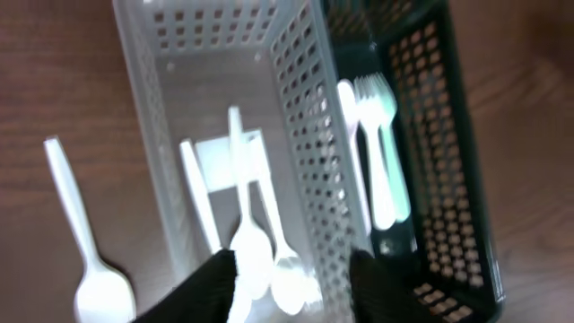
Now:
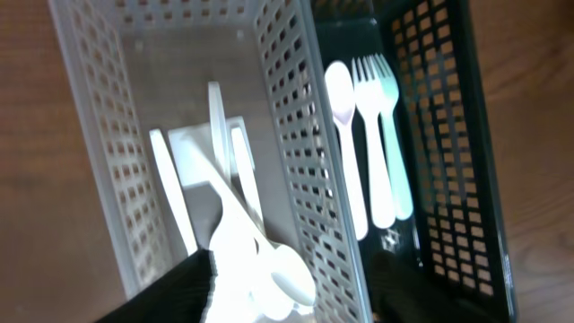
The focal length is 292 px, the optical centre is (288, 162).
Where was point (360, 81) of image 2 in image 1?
[361, 98]
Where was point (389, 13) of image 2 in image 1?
[387, 40]
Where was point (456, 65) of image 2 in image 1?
[446, 84]
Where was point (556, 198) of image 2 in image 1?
[535, 203]
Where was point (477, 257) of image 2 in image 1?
[469, 252]
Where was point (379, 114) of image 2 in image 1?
[379, 127]
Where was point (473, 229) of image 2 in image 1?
[465, 227]
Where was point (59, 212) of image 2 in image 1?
[98, 214]
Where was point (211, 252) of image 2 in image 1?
[233, 252]
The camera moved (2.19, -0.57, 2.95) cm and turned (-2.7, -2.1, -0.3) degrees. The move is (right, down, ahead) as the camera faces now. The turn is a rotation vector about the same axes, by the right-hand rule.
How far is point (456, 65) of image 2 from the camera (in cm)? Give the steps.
Same point in image 1: (446, 84)
Lens distortion: small
Corrected for the turn = (446, 84) rotated by (2.7, 2.1, 0.3) degrees = (463, 68)
Parallax in x = 463 - 456 = 7 px, too small to triangulate
Estimated depth ≈ 20.8 cm
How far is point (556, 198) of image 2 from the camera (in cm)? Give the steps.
Same point in image 1: (535, 203)
Lens distortion: small
Corrected for the turn = (535, 203) rotated by (2.7, 2.1, 0.3) degrees = (552, 192)
Parallax in y = 192 - 198 = -6 px, too small to triangulate
Estimated depth ≈ 35.6 cm
